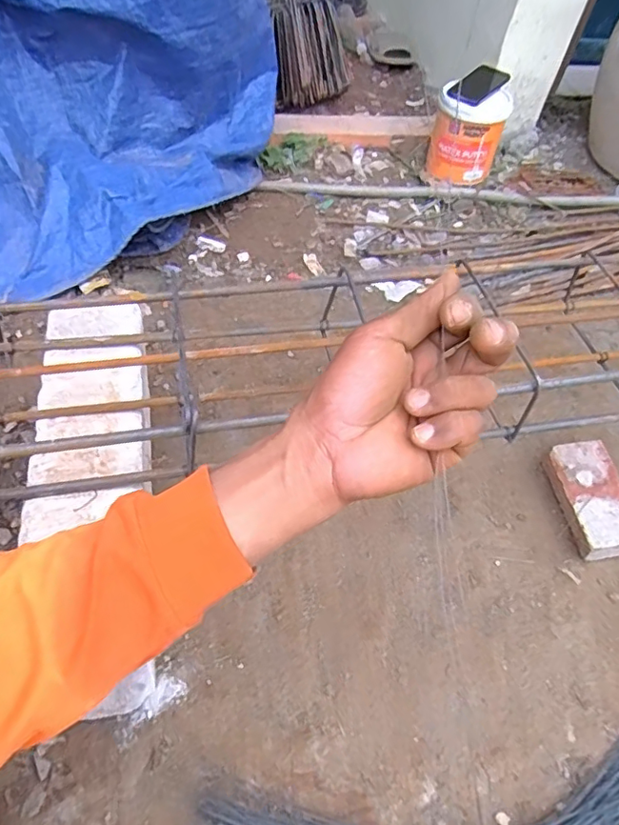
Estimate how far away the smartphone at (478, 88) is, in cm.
120.8
